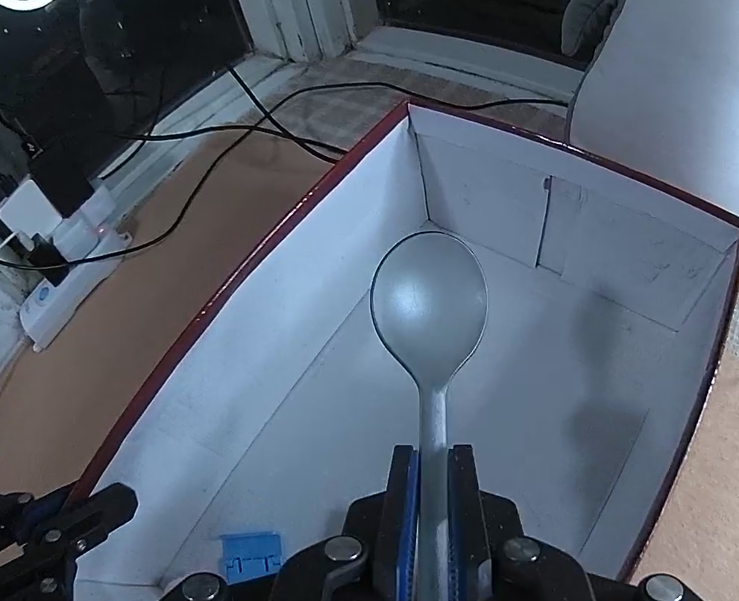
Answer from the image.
| the spot at column 551, row 49 distance from lens | 37.7 cm |
| the box at pixel column 251, row 300 range from camera | 20.6 cm |
| the big plush penguin at pixel column 726, row 47 camera distance | 15.6 cm |
| camera-to-grey spoon at pixel column 429, row 300 distance | 13.1 cm |
| estimated depth of the spot at column 270, row 405 | 25.6 cm |
